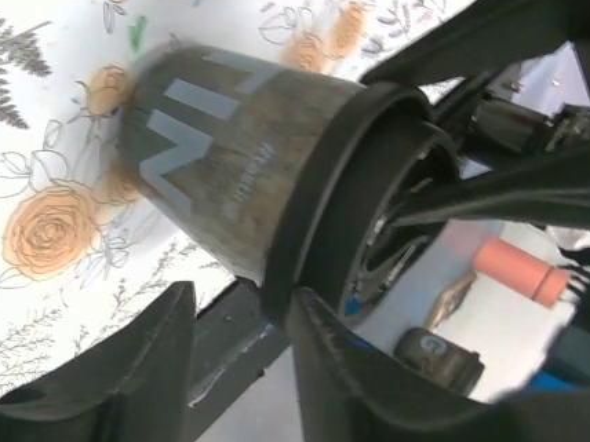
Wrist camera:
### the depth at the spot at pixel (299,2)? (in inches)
Roughly 10.0 in.

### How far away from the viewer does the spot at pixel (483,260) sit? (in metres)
About 0.919 m.

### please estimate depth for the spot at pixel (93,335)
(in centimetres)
Close to 24.6 cm.

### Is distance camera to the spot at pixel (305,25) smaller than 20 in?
yes

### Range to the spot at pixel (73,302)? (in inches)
Maybe 8.9 in.

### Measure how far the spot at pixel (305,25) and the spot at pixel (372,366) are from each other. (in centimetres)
21.3 cm

